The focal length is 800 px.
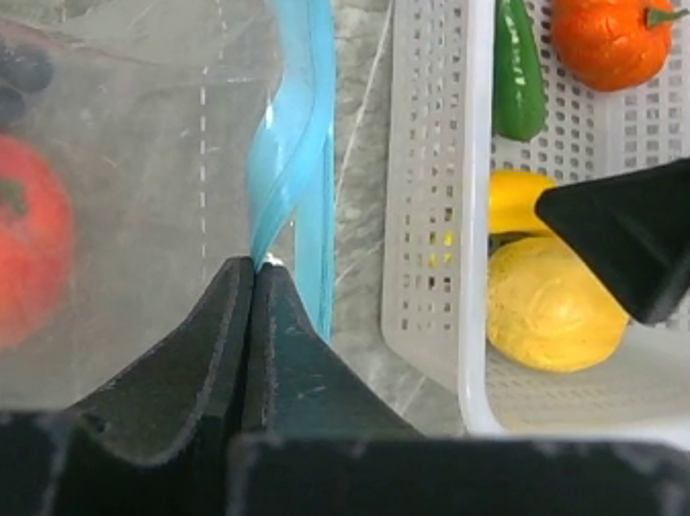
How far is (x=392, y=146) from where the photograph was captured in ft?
1.409

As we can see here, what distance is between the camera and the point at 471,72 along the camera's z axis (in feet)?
1.089

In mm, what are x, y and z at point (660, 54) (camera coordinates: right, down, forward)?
(193, -125, 493)

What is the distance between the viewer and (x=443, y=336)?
354 millimetres

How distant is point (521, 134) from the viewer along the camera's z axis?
0.468 metres

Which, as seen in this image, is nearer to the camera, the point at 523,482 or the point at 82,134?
the point at 523,482

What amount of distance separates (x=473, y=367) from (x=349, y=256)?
0.116 metres

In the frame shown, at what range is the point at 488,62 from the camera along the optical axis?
0.336m

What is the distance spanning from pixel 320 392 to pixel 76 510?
5.0cm

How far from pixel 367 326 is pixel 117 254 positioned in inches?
5.83

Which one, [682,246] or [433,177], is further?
[433,177]

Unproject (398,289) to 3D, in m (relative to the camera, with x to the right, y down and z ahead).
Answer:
(0.027, 0.016, 0.420)

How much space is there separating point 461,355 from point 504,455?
0.997 feet

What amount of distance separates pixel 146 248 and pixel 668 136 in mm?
346

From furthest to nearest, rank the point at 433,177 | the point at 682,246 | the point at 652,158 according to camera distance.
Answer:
1. the point at 652,158
2. the point at 433,177
3. the point at 682,246

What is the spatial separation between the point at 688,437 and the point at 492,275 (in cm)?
12.8

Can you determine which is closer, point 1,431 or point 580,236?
point 1,431

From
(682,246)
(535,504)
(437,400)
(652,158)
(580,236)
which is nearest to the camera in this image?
(535,504)

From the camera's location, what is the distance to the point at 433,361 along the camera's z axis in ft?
1.195

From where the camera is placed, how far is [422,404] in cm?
46.3

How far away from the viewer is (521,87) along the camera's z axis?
0.456 metres

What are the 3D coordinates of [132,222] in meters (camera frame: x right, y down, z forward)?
(-0.095, -0.016, 0.351)

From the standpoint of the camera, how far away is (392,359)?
449 mm
